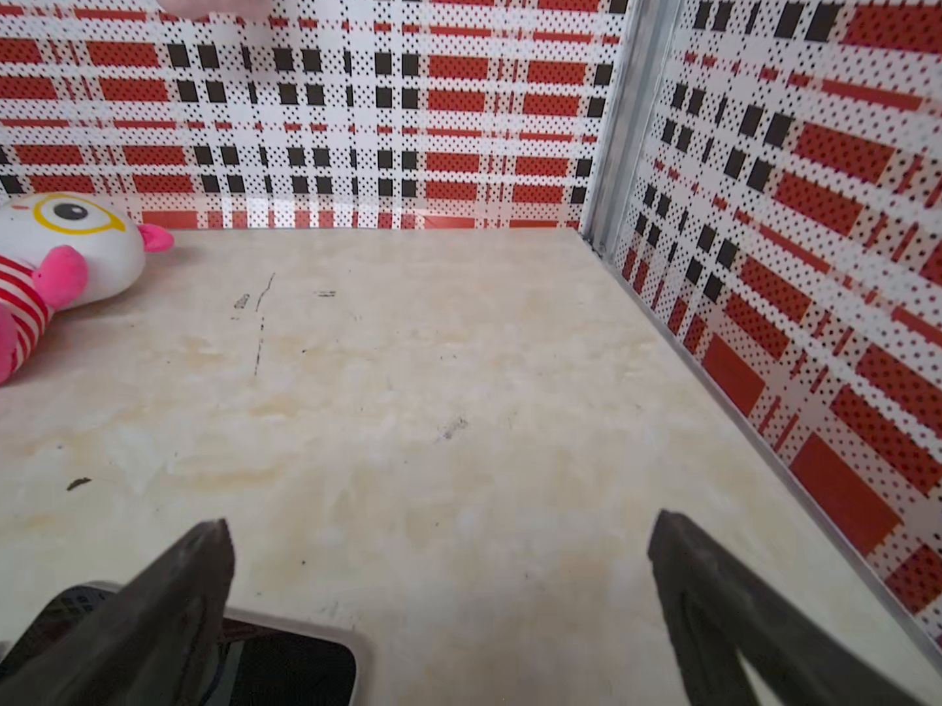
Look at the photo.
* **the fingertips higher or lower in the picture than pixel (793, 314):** lower
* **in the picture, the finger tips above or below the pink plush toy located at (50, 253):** below
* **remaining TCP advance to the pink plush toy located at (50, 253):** 9.5 inches
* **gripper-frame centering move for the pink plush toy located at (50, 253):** left by 11.4 inches; down by 0.9 inches
